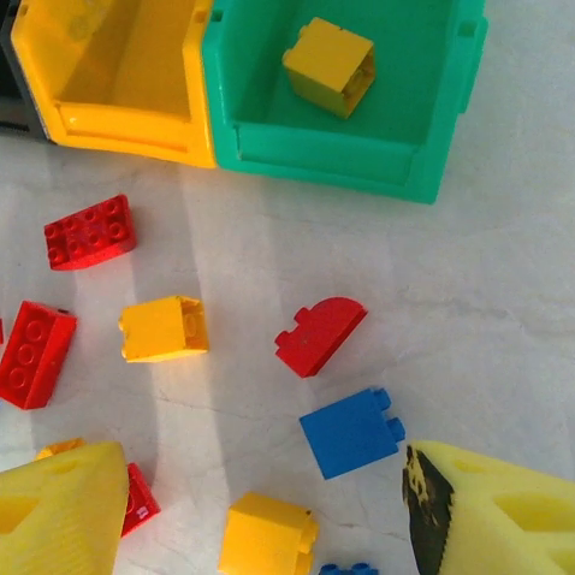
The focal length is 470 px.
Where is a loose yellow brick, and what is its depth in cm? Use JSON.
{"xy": [268, 535], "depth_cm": 23.1}
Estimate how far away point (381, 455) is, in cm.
22.1
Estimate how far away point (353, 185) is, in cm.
24.7
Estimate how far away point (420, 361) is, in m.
0.25
